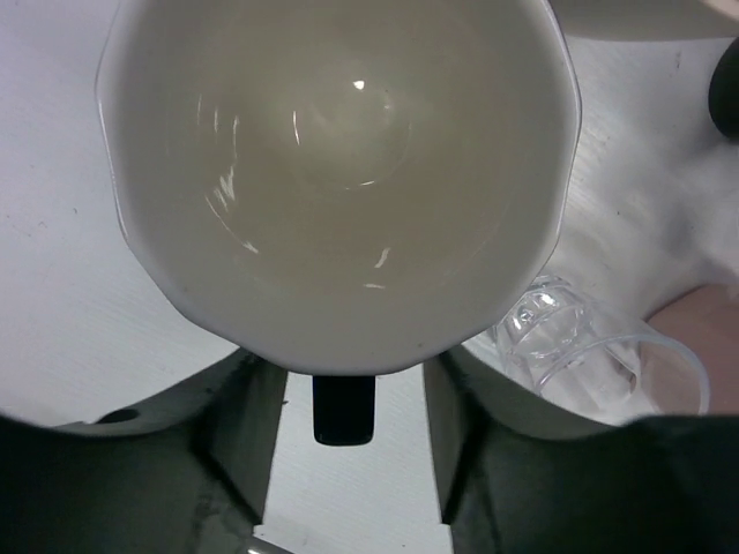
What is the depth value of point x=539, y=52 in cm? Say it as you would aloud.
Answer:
seven centimetres
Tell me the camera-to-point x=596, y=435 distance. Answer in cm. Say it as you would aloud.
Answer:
four centimetres
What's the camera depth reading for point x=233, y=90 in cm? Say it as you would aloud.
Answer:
nine centimetres
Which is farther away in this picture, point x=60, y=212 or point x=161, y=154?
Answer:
point x=60, y=212
